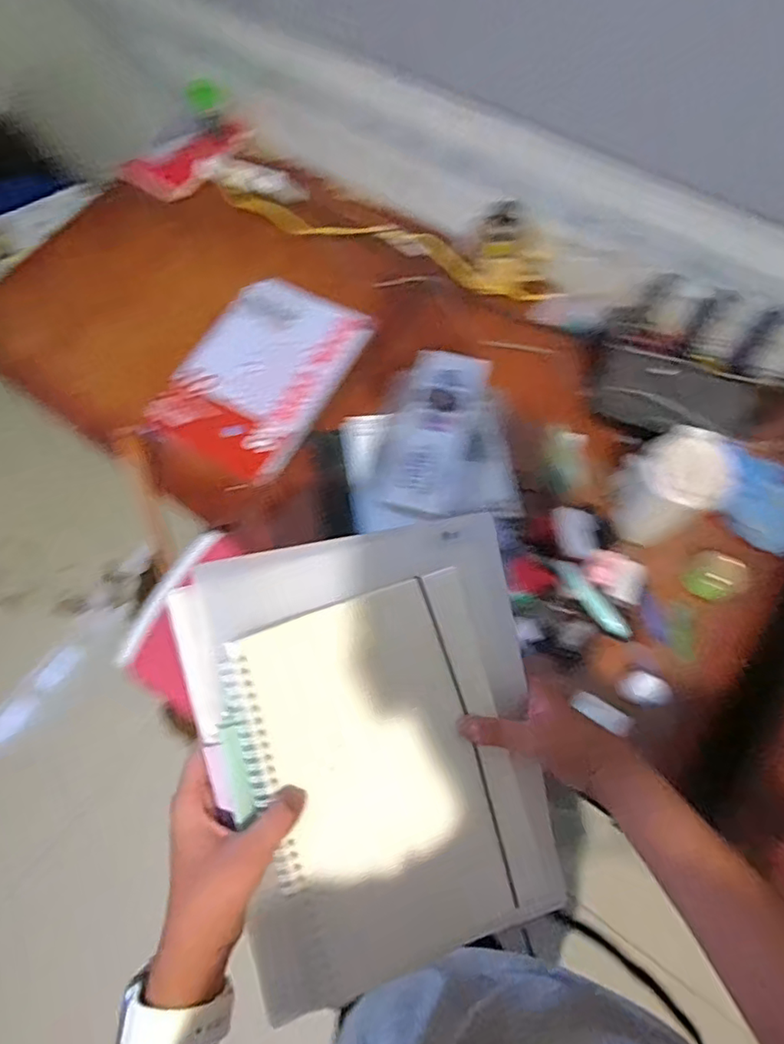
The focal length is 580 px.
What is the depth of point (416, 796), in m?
0.41
